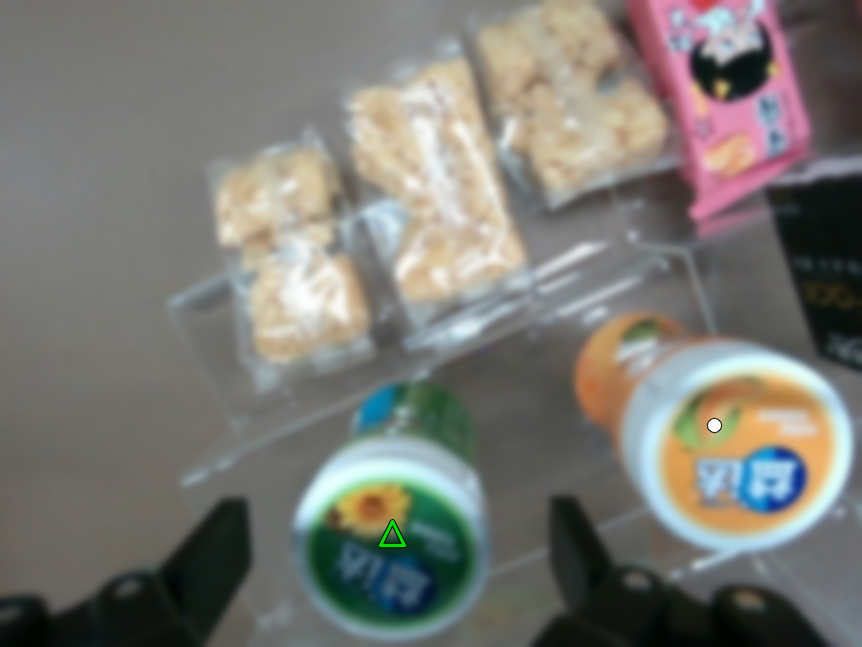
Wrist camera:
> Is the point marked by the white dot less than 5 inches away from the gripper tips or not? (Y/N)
Y
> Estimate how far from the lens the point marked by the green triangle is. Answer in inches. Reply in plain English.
About 5.5 inches.
